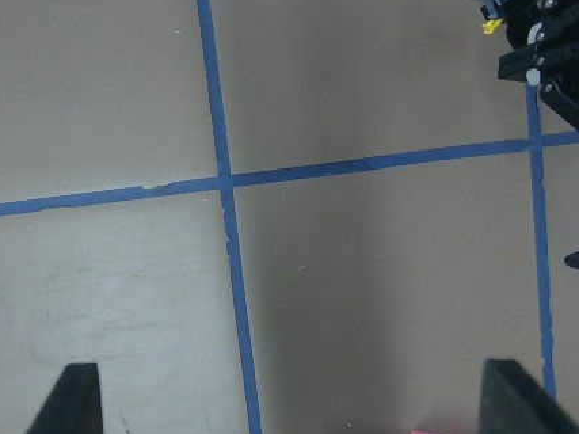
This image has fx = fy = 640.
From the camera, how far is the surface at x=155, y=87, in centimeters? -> about 47cm
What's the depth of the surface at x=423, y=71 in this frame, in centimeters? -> about 49cm
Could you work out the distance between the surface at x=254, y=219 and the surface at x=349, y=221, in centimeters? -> about 7cm
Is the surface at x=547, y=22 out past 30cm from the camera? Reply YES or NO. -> YES
